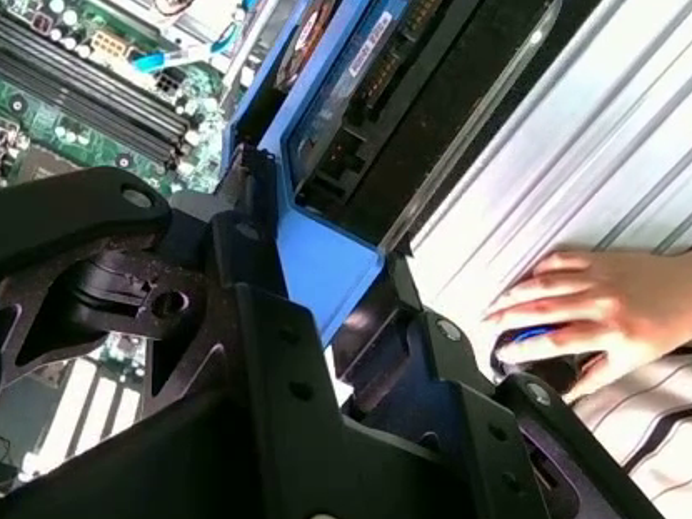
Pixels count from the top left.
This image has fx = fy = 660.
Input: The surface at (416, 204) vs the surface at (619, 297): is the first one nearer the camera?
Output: Yep.
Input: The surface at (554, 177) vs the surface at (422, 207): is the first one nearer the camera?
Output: Nope.
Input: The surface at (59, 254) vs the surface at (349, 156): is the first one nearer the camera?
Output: Yep.
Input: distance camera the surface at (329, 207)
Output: 141 millimetres.
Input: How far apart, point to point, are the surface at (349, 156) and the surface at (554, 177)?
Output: 375 millimetres.
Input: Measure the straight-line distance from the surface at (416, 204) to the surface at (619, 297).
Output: 382 millimetres.
